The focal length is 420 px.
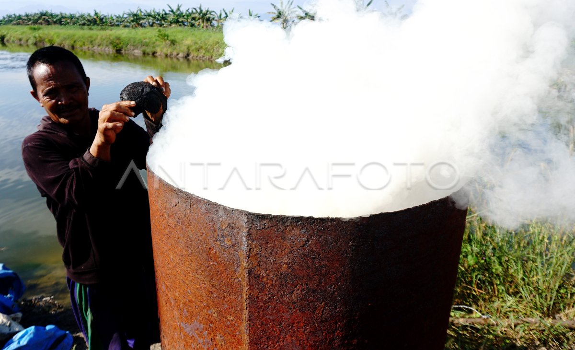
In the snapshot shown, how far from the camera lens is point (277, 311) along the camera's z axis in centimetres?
129

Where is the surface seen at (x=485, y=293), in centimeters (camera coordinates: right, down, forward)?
(143, 85, 300)

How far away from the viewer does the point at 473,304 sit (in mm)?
2977

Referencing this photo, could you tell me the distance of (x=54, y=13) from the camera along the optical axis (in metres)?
48.3

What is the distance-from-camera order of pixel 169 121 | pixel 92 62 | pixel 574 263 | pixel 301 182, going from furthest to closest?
pixel 92 62, pixel 574 263, pixel 169 121, pixel 301 182

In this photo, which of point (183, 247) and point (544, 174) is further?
point (544, 174)

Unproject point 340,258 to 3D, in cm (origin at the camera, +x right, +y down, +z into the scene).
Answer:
(15, 24, 122)

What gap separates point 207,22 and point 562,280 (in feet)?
114

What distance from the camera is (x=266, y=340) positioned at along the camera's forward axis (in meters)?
1.33

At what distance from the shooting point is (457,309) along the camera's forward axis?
300 centimetres

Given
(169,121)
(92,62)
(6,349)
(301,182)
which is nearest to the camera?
(301,182)

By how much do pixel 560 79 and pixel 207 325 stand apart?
2425 millimetres

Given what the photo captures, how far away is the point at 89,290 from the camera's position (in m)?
2.10

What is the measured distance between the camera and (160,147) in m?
1.81

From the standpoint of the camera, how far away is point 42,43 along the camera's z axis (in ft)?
95.0

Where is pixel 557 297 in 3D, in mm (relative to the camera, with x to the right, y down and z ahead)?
(1846, 837, 2852)

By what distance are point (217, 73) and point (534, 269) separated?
8.47ft

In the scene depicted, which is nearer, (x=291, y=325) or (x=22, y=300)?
(x=291, y=325)

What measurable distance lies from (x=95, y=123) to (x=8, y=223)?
442cm

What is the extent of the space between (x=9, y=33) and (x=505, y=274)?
38061 mm

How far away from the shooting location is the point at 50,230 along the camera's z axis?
537cm

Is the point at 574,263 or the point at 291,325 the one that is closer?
the point at 291,325

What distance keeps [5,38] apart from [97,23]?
453 inches
